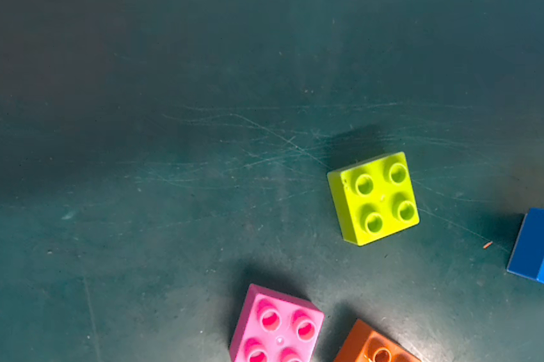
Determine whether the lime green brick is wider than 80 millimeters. No
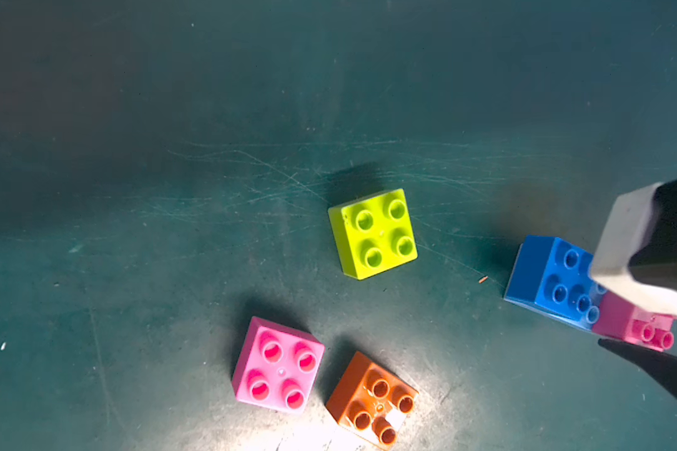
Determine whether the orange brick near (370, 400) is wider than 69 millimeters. No
